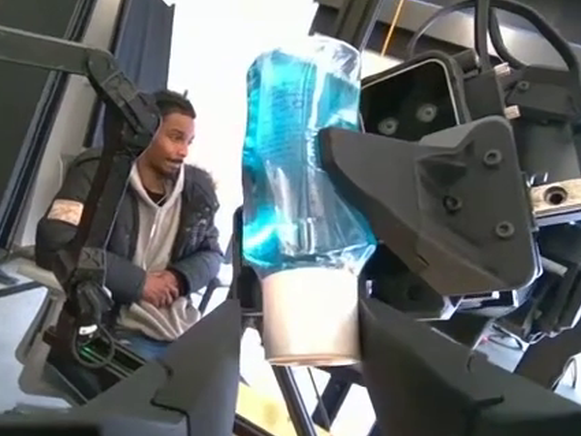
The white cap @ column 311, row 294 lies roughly 0.015 m from the fingertips.
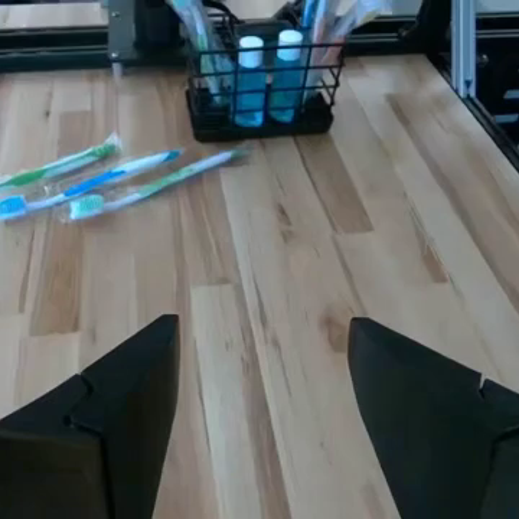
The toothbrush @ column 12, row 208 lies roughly 0.371 m from the fingertips.
